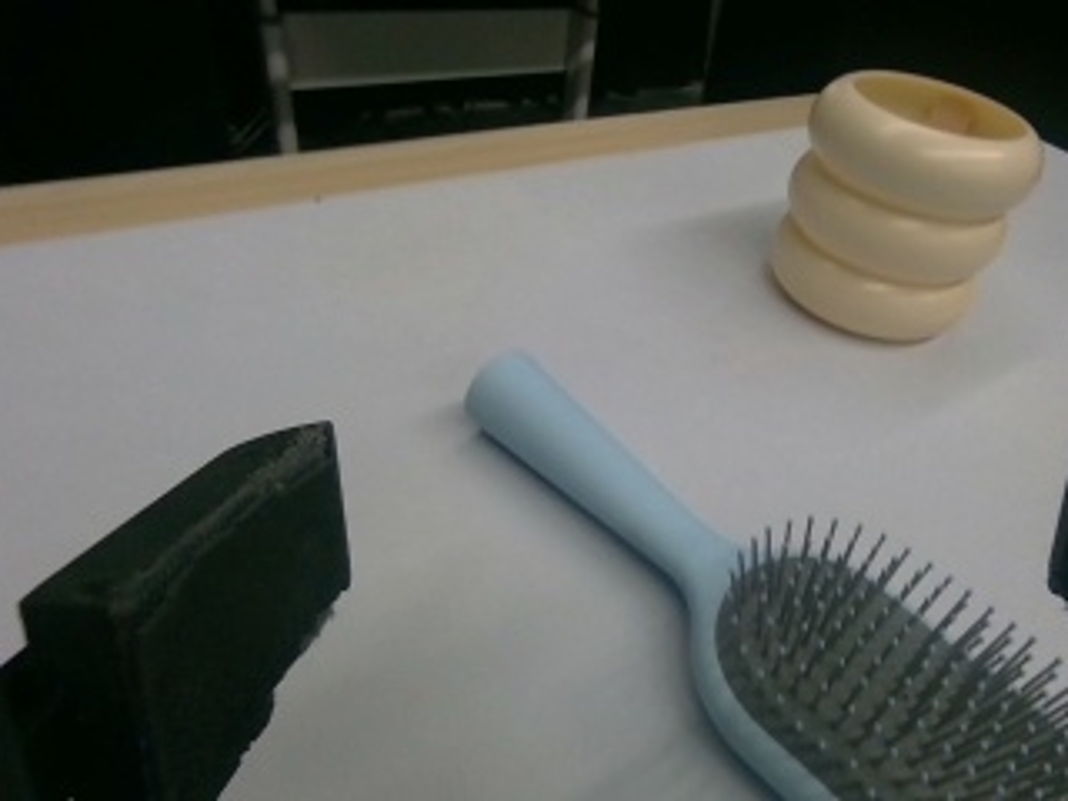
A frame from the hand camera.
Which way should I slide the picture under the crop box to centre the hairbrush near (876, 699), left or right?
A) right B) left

B

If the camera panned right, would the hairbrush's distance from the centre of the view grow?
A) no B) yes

A

